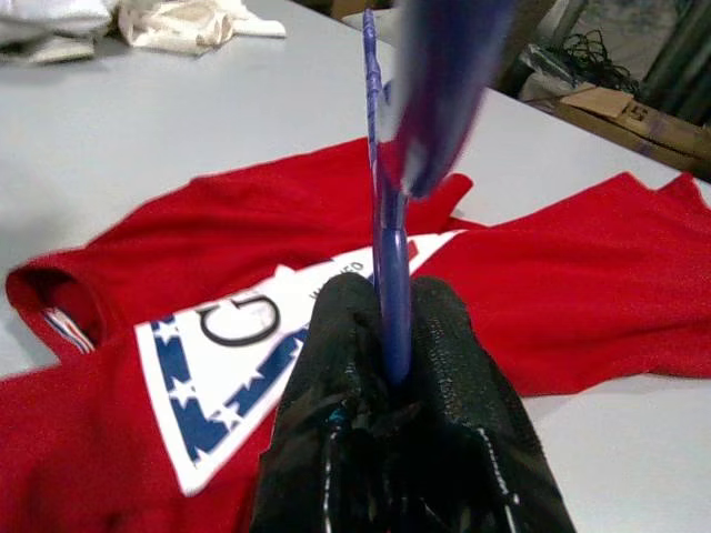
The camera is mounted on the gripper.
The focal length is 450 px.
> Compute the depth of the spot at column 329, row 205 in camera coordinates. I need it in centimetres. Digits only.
32.0
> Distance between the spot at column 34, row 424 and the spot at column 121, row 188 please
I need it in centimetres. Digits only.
18.2
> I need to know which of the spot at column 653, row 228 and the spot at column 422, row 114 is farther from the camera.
spot at column 653, row 228
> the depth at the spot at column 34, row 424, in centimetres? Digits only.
15.1
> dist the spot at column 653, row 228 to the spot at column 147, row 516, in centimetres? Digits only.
41.8
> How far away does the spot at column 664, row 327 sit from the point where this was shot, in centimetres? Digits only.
28.4
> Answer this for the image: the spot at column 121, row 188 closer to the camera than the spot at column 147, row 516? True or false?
false
